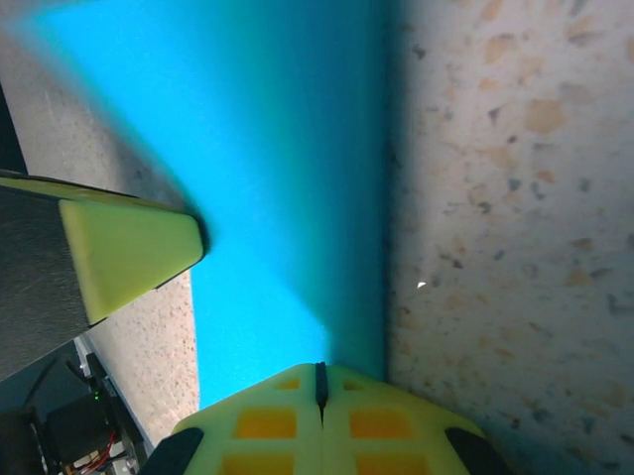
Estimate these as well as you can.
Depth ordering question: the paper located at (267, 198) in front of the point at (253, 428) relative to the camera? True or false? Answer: false
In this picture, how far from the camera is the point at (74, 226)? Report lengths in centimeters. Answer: 10.3 cm.
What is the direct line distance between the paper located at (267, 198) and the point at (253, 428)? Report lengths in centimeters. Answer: 5.1 cm
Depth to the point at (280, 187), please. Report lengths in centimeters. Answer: It's about 8.9 cm away.
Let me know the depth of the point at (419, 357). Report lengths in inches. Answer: Around 2.8 in.
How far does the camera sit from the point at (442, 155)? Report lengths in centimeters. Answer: 5.8 cm from the camera.
